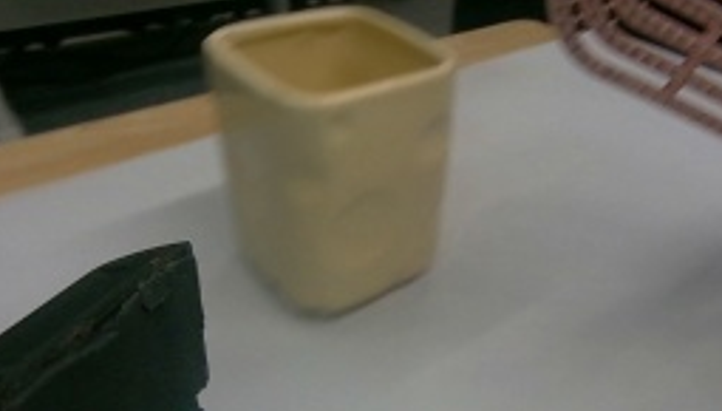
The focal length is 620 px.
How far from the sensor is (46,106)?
1790 millimetres

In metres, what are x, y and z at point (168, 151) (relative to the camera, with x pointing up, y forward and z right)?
(0.033, 0.407, -0.118)

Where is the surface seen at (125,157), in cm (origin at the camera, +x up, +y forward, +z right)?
(3.1, 43.7, -15.4)

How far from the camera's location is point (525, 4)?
1.446 m

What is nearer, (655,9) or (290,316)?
(655,9)

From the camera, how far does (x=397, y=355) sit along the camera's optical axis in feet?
0.885

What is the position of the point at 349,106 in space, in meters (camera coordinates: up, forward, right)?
(0.035, 0.226, -0.003)

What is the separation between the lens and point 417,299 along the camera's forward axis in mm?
299

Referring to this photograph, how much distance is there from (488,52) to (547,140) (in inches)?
8.10

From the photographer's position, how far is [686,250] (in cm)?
32.9

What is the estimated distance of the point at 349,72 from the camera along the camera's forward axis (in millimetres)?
311

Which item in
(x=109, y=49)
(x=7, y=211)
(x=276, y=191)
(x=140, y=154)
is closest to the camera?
(x=276, y=191)

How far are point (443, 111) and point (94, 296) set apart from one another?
197 millimetres

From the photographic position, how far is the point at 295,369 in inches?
10.40

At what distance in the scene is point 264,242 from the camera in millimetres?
280

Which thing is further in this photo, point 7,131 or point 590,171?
point 7,131

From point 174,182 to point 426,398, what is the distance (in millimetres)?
208

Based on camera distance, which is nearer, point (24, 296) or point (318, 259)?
point (318, 259)

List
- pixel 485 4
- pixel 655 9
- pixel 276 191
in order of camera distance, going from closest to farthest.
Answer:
pixel 655 9, pixel 276 191, pixel 485 4

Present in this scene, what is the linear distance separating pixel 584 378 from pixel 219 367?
6.21 inches

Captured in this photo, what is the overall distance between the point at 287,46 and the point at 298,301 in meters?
0.115

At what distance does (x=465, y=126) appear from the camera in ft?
1.456

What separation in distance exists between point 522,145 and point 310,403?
9.85 inches
